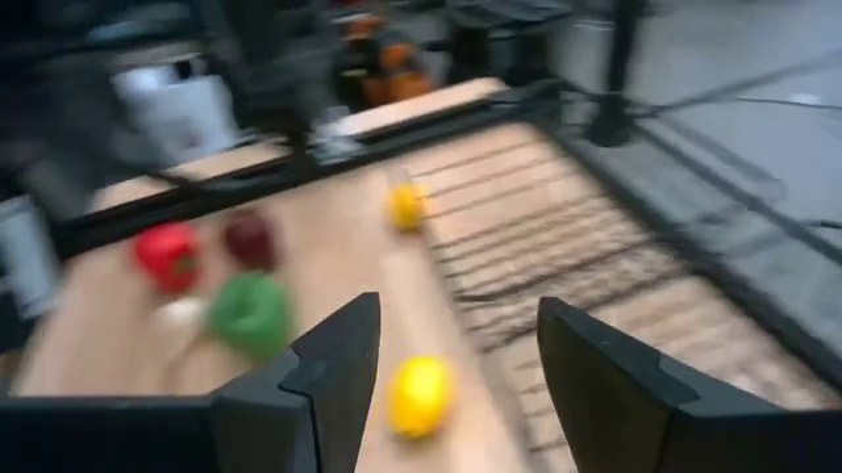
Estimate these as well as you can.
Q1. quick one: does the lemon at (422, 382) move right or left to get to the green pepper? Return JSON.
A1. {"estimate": "left"}

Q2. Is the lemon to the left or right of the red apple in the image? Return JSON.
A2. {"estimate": "right"}

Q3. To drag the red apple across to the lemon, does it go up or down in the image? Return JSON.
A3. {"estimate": "down"}

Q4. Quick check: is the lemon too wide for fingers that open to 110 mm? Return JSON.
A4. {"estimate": false}

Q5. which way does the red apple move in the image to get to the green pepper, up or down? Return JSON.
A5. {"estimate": "down"}

